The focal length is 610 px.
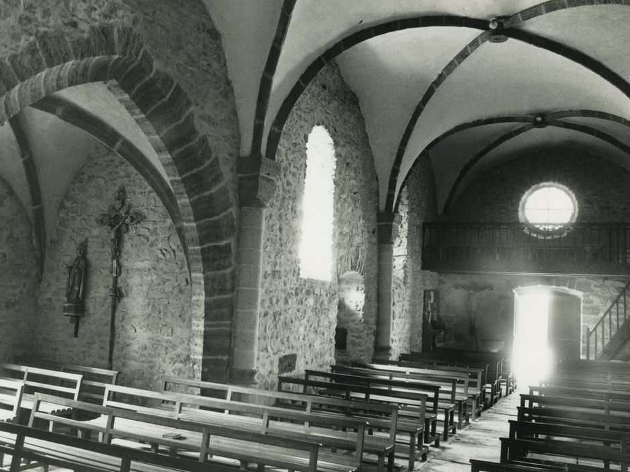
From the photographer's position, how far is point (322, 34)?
8.55 metres

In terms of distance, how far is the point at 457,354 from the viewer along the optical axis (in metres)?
13.8

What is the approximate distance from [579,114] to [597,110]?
1.53 ft

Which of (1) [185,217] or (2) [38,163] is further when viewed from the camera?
(2) [38,163]

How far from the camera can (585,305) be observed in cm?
1613

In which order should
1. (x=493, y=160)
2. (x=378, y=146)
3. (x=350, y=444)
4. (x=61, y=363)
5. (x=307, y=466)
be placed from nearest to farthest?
(x=307, y=466), (x=350, y=444), (x=61, y=363), (x=378, y=146), (x=493, y=160)

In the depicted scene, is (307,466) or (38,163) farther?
(38,163)

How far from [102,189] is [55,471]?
16.8 feet

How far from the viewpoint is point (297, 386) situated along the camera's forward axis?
9.51 m

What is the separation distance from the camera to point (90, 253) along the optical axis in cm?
1024

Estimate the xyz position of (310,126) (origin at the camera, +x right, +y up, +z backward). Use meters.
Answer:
(-0.08, 1.79, -10.04)

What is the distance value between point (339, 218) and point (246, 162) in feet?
11.1

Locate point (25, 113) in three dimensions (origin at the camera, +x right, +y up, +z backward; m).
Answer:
(-4.25, 1.80, -9.01)

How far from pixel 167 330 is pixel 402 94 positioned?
19.4 ft

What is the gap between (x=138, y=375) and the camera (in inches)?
373

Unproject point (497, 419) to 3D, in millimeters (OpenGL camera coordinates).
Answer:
(2981, -2987, -10002)

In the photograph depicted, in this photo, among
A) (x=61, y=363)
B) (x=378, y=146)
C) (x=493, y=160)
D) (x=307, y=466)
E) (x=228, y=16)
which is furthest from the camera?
(x=493, y=160)

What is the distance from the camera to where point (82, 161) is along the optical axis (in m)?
10.4

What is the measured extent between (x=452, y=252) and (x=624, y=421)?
10.4m

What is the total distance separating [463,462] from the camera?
23.1 feet

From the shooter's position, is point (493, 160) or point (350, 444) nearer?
point (350, 444)

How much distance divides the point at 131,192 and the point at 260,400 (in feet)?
13.2

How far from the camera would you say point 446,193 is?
17627mm
